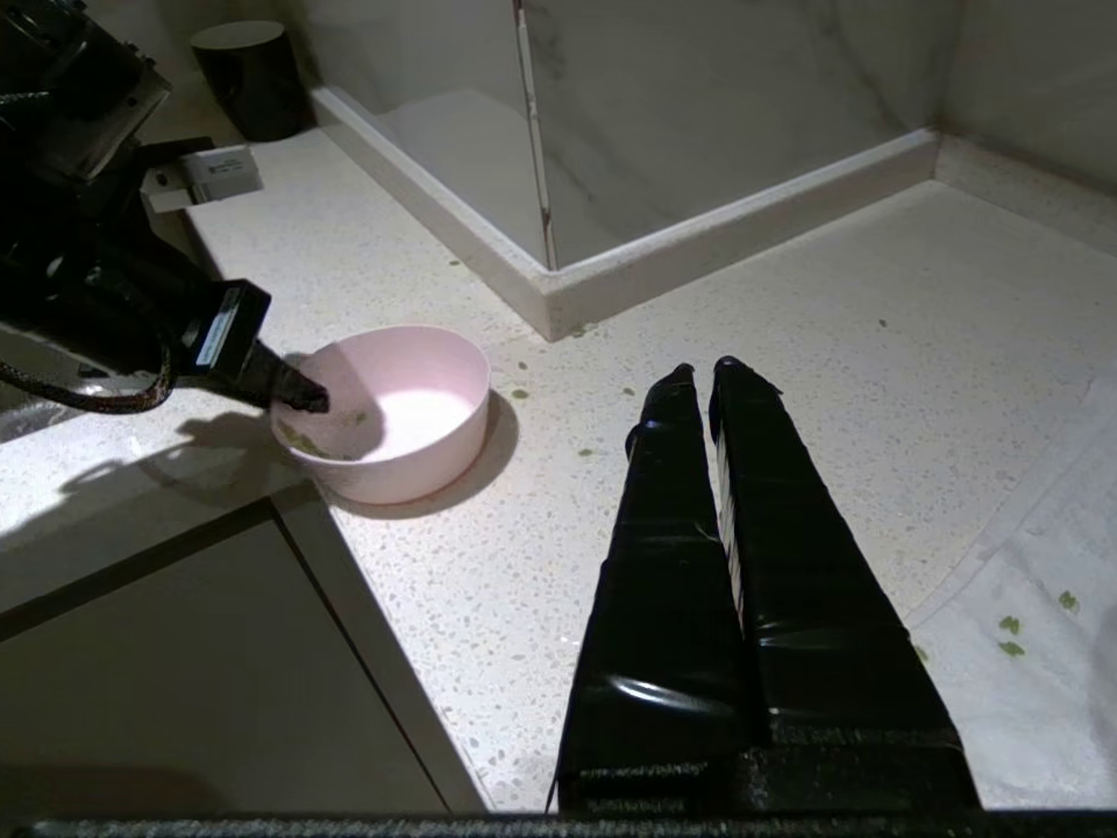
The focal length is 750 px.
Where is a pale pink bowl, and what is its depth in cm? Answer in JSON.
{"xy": [424, 356], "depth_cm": 47.3}
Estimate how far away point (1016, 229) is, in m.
0.62
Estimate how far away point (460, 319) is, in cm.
54.5
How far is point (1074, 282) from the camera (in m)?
0.56
